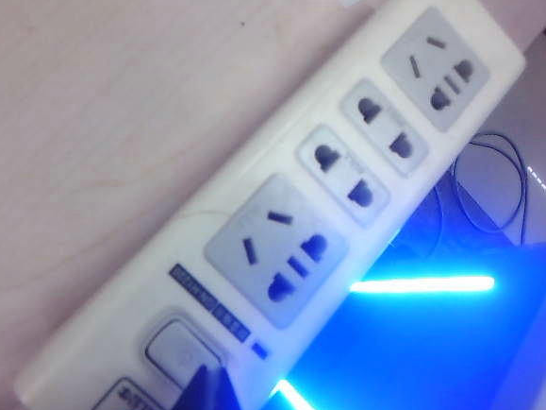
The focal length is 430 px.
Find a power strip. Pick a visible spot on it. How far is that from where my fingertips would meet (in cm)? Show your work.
Where the fingertips would meet: pixel (212, 375), depth ≈ 9.5 cm
Power strip: pixel (247, 272), depth ≈ 12.3 cm
Ahead = object depth - fingertip depth = 12.3 - 9.5 = 2.8 cm
Right of the fingertips ≈ 0.7 cm
Down from the fingertips ≈ -1.8 cm
Straight-line distance = √(ahead² + right² + down²) = √(2.8² + 0.7² + (-1.8)²) = 3.4 cm
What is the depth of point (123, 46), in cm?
15.6
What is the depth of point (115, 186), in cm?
15.0
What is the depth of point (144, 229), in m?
0.151
